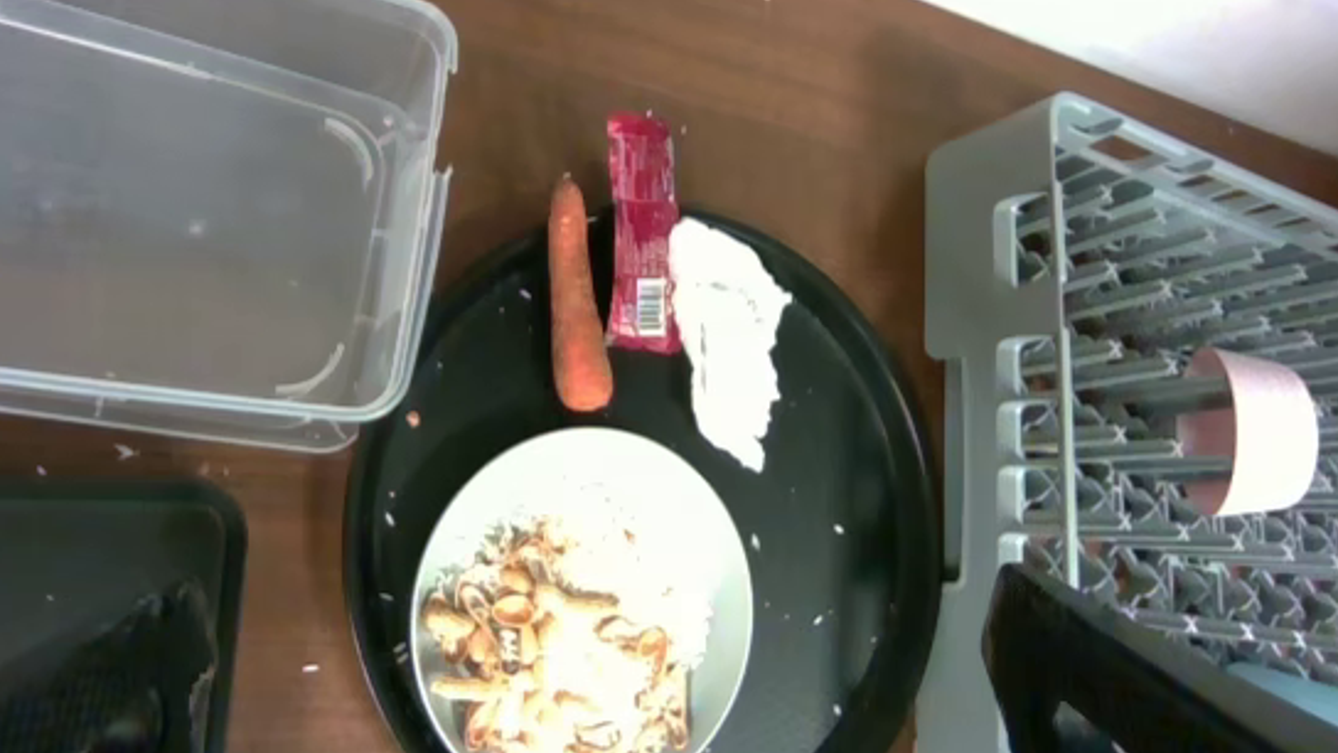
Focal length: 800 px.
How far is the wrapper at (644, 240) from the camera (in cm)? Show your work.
Real span ~ 13.4 cm
Endpoints: (644, 114), (644, 350)
Span in the image = 350 - 114 = 236 px
Depth = focal length * real span / span in the image = 800 * 13.4 / 236 = 45.4 cm
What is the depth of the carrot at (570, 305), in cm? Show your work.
Real span ~ 11.9 cm
Endpoints: (553, 190), (587, 409)
Span in the image = sqrt((587 - 553)**2 + (409 - 190)**2) = 222 px
Depth = focal length * real span / span in the image = 800 * 11.9 / 222 = 42.9 cm
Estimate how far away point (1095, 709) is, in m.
0.076
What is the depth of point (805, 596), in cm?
47.9
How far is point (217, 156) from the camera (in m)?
0.402
